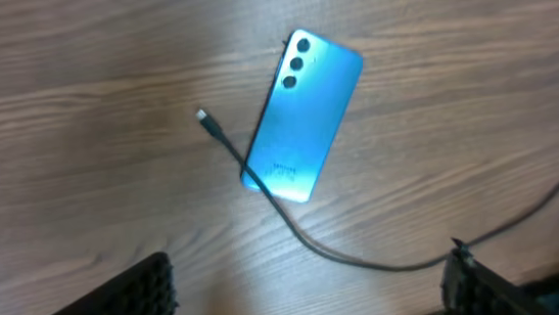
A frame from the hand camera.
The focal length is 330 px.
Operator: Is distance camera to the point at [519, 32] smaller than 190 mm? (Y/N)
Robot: N
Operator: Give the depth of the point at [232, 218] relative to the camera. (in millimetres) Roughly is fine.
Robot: 349
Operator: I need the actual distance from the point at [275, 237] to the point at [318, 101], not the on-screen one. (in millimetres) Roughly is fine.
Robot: 155
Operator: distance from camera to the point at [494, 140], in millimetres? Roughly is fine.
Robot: 369
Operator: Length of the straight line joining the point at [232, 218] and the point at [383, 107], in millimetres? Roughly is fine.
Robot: 193
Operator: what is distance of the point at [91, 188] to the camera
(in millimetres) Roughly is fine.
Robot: 317
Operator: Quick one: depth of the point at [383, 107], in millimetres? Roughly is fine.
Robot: 335
